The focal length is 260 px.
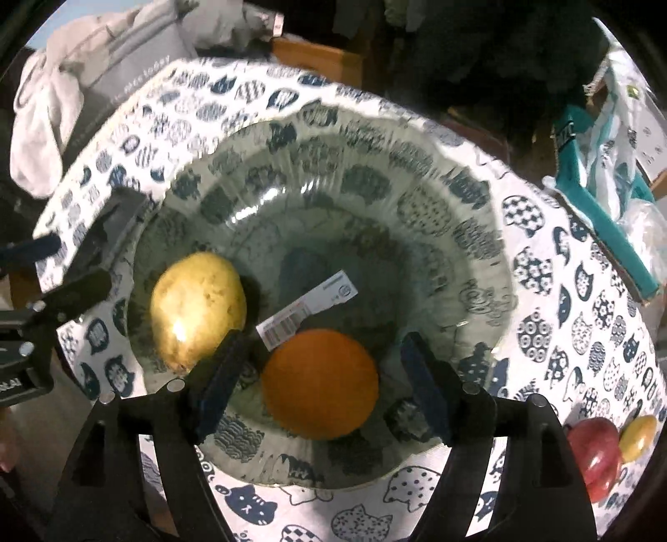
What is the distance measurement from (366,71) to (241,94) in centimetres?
45.1

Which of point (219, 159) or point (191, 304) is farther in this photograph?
point (219, 159)

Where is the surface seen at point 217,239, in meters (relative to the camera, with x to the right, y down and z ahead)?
(-0.089, -0.025, 0.205)

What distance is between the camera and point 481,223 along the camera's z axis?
0.558ft

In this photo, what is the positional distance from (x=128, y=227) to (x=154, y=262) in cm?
8.5

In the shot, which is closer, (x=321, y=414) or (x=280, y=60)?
(x=321, y=414)

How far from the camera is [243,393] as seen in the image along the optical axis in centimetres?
16.3

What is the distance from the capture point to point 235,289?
5.86 inches

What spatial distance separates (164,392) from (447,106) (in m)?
0.77

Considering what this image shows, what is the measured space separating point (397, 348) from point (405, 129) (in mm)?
182

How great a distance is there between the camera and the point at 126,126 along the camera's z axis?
25.5cm

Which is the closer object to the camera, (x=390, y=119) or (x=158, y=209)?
(x=158, y=209)

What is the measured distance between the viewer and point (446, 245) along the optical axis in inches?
6.78

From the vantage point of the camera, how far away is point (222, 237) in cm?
20.6

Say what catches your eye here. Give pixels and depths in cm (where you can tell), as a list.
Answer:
- patterned glass bowl [334,112]
- orange [321,384]: 11.4 cm
- red apple [592,450]
- small yellow fruit [638,438]
- white barcode label [309,309]: 17.5 cm

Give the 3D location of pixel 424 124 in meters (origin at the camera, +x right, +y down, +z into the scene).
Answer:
(0.093, -0.132, 0.195)

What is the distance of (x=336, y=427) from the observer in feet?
0.36

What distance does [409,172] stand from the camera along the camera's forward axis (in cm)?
19.3
